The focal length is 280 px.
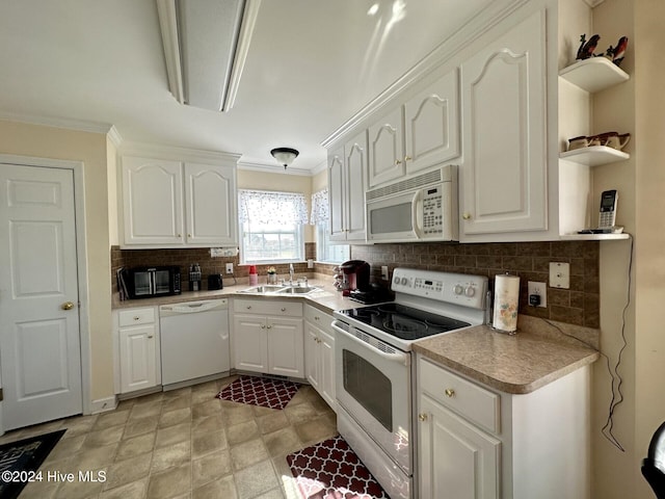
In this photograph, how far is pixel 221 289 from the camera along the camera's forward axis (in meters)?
3.14

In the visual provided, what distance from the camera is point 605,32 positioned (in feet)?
3.69

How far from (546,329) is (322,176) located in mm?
2873

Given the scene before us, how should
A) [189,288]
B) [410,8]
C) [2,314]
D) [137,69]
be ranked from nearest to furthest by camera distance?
[410,8]
[137,69]
[2,314]
[189,288]

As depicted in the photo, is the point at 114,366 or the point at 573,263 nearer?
the point at 573,263

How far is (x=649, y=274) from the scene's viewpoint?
1.06 m

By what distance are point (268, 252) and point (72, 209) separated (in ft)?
6.44

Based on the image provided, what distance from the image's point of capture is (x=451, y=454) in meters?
1.12

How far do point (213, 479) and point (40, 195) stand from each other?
239 centimetres

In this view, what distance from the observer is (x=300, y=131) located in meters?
2.50

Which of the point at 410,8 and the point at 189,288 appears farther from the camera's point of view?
the point at 189,288

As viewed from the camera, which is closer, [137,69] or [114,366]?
[137,69]

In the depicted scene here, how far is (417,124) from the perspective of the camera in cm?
163

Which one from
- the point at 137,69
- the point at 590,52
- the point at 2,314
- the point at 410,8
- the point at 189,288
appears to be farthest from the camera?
the point at 189,288

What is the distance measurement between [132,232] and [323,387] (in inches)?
90.0

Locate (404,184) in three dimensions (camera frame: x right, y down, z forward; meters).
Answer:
(0.43, -0.39, 1.67)

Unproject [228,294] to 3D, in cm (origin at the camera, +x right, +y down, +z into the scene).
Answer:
(-107, 46, 284)

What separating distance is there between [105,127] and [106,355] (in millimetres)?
1887

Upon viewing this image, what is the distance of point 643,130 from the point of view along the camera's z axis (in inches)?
41.6

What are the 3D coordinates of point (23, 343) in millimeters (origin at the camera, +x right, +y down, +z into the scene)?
(-2358, 717, 2119)

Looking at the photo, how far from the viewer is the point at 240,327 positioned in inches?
112

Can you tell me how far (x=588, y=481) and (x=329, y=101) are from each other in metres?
2.44

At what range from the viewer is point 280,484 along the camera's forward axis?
1.58m
